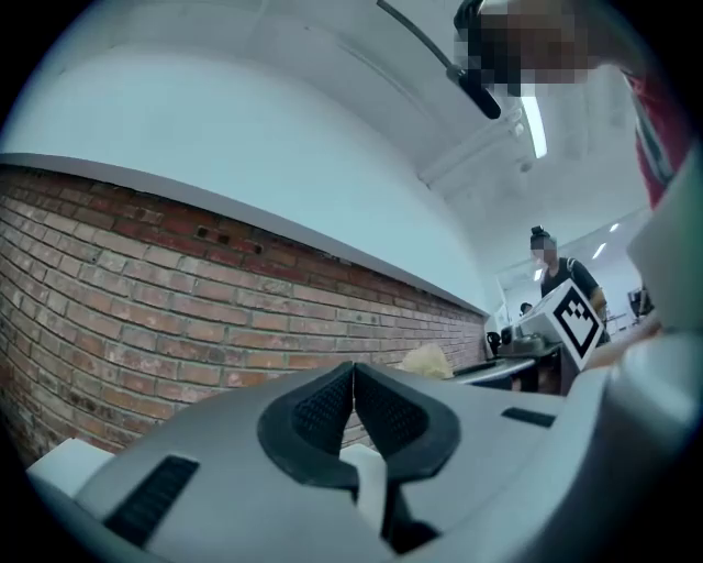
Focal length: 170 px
Operator: What is the distance between the camera and the scrubber at 426,361? Give it in metres. Roughly is fine.
Robot: About 0.13 metres
Operator: Which is more close to camera, the point at 458,268 or the point at 250,368?
Robot: The point at 250,368
Operator: Is the point at 465,230 set back farther from the camera than the point at 302,310? Reply YES or NO.
Robot: YES
Operator: How much distance separates the camera from the point at 264,355? Give it in metres. Roughly is fine.
Robot: About 0.45 metres
Operator: I need to know which is nearer the camera, the point at 413,169 or the point at 280,353.
Robot: The point at 280,353
